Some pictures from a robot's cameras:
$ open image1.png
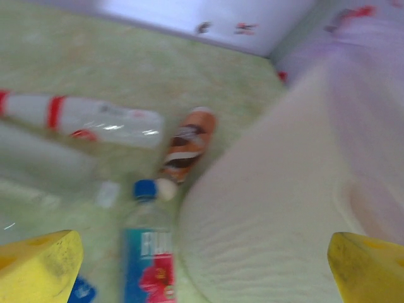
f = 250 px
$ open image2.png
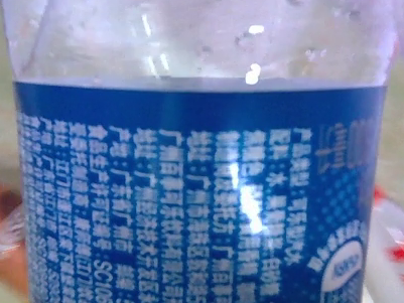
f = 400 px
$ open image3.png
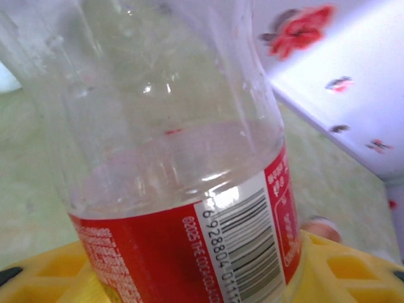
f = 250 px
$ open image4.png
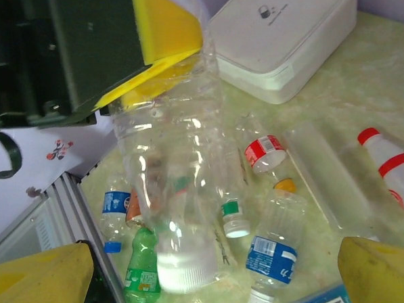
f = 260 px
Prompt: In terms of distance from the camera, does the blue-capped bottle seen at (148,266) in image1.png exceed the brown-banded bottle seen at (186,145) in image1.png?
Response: nope

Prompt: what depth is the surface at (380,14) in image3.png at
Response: roughly 15.1 inches

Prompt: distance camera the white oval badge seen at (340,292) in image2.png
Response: roughly 2.1 inches

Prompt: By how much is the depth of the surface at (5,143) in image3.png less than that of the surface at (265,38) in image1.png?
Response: 21.4 inches

